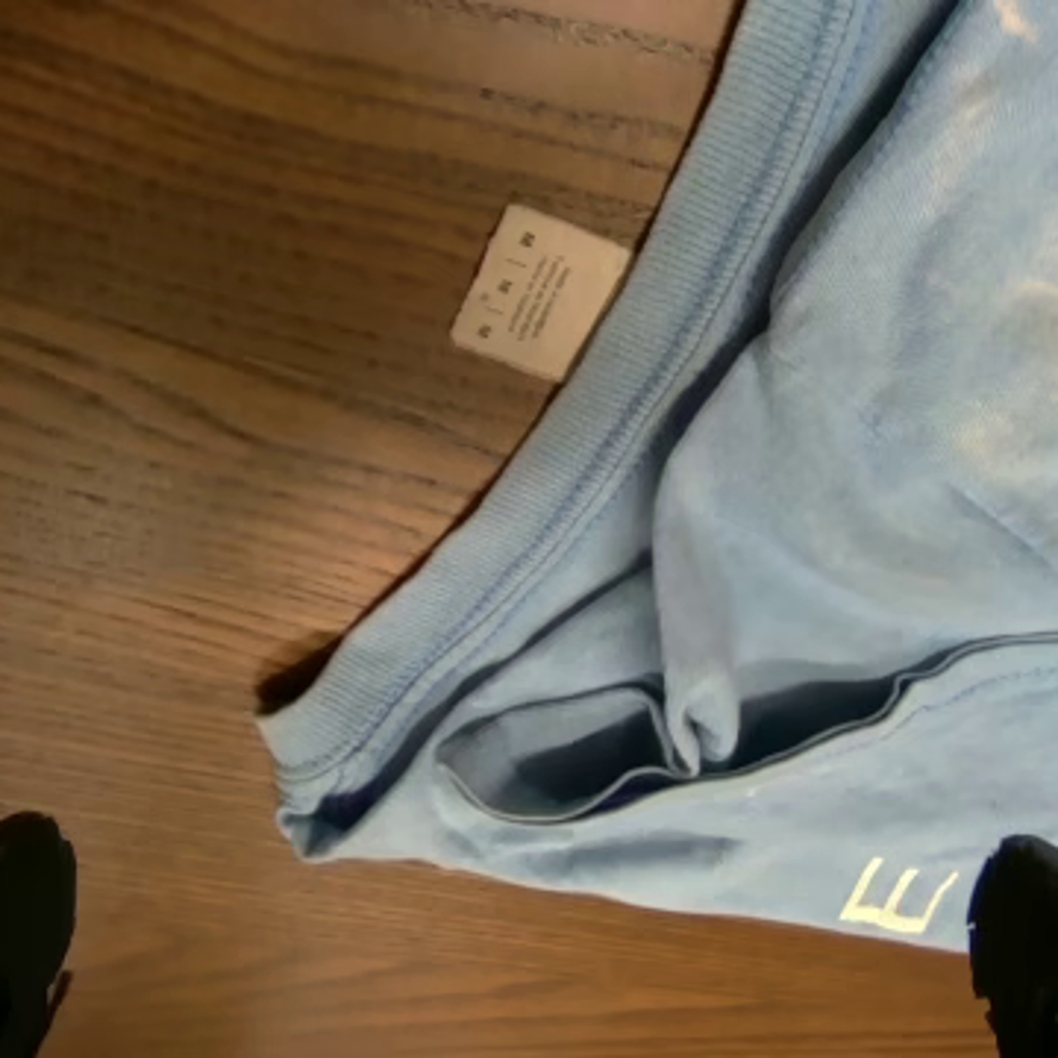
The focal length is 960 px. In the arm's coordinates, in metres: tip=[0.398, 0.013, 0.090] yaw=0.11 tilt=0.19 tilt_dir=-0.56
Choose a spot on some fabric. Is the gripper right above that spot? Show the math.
Fabric: pixel (953, 559)
Spot straight below the gripper: (448, 429)
Offset right in the image ≈ 0.101 m
Offset up in the image ≈ -0.030 m
Image right, in the arm's axes = (cos(yaw), sin(yaw)) = (cos(0.11), sin(0.11)) = (0.994, 0.110)
Image up, in the arm's axes = (-sin(yaw), cos(yaw)) = (-0.110, 0.994)
Move = offset right × image right + offset up × image up = 0.101 × (0.994, 0.110) + (-0.030) × (-0.110, 0.994) = (0.104, -0.019) m
Target = tip + move = (0.398, 0.013) + (0.104, -0.019) = (0.502, -0.006) m
Length of the move = √(0.104² + (-0.019)²) = 0.106 m
Lined up (within 0.02 m)? 0.106 ≥ 0.02, so no
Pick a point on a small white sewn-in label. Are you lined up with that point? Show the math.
Small white sewn-in label: pixel (548, 277)
Spot straight below the gripper: (448, 429)
Offset right in the image ≈ 0.018 m
Offset up in the image ≈ 0.027 m
Image right, in the arm's axes = (cos(yaw), sin(yaw)) = (cos(0.11), sin(0.11)) = (0.994, 0.110)
Image up, in the arm's axes = (-sin(yaw), cos(yaw)) = (-0.110, 0.994)
Move = offset right × image right + offset up × image up = 0.018 × (0.994, 0.110) + 0.027 × (-0.110, 0.994) = (0.015, 0.029) m
Target = tip + move = (0.398, 0.013) + (0.015, 0.029) = (0.413, 0.042) m
Length of the move = √(0.015² + 0.029²) = 0.033 m
Lined up (within 0.02 m)? 0.033 ≥ 0.02, so no
